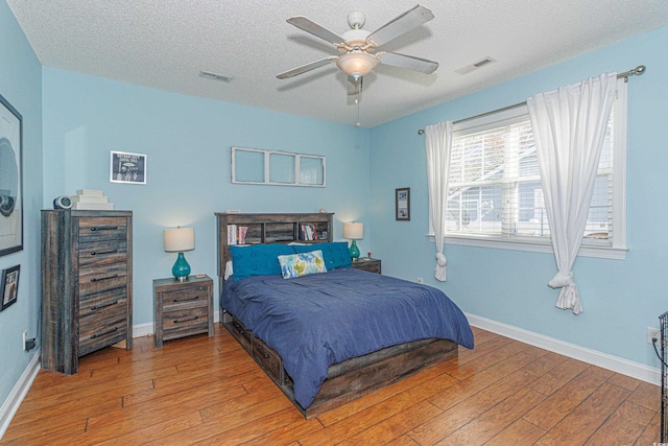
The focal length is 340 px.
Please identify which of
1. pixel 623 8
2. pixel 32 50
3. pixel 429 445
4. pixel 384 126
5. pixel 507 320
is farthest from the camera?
pixel 384 126

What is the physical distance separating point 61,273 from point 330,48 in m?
2.89

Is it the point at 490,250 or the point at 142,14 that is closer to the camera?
the point at 142,14

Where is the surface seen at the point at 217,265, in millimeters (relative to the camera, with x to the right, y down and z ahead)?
(-1435, 528, 4137)

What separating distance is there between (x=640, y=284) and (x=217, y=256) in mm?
4158

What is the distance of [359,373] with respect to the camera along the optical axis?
2.43 metres

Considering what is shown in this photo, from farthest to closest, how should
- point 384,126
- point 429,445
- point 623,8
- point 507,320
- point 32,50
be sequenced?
point 384,126, point 507,320, point 32,50, point 623,8, point 429,445

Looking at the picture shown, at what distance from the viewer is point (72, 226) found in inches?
109

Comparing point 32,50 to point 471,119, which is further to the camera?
point 471,119

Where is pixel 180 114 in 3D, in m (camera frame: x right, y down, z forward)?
(-1.79, -1.26, 3.90)

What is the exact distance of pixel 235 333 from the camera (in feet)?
11.9

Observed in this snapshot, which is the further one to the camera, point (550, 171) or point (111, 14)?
point (550, 171)

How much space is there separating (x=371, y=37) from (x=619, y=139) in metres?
2.31

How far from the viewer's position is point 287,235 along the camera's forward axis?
455cm

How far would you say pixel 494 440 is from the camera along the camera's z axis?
1.98m

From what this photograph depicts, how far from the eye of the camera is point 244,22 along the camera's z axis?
246 cm

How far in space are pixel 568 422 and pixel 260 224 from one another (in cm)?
350

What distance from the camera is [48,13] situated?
2354 mm

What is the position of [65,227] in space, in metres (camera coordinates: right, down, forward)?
(-2.21, 0.03, 2.76)

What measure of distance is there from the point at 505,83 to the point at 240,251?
3.39 metres

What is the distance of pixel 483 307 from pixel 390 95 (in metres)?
2.70

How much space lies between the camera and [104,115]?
137 inches

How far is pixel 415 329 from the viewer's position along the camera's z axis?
2.71 meters
